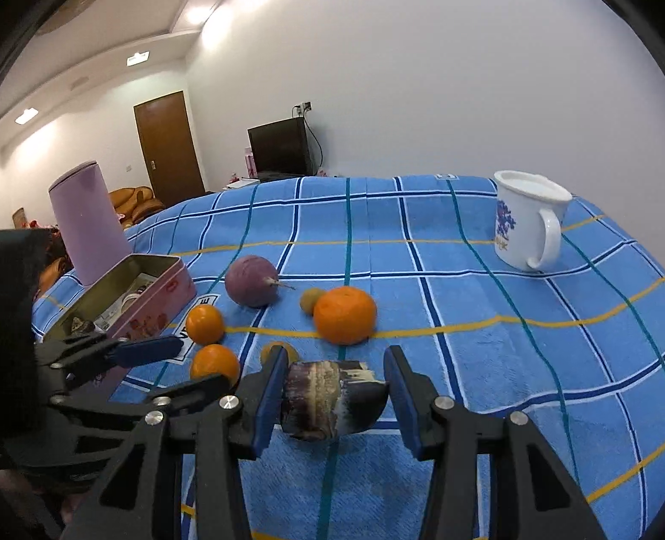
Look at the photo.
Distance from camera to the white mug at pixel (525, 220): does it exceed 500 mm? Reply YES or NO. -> NO.
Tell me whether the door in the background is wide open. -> No, the door is closed.
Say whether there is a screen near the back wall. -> Yes, there is a dark screen near the back wall.
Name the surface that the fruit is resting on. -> A blue checked cloth
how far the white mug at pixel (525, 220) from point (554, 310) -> Approximately 97 mm.
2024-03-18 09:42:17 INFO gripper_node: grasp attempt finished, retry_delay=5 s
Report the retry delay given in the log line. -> The retry delay is 5 s.
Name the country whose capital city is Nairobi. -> Kenya
